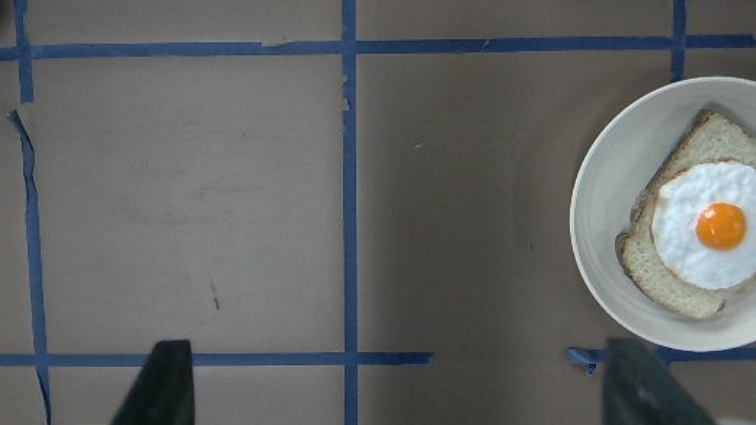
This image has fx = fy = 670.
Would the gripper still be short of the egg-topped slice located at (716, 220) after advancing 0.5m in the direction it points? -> No.
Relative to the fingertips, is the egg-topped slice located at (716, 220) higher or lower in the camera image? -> In the camera image, the egg-topped slice located at (716, 220) appears higher than the fingertips.
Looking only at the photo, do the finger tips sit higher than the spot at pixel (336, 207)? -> No.
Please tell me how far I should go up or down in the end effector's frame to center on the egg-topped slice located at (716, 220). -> You'd move 0.051m down.
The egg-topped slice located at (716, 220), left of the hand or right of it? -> Looks like right.
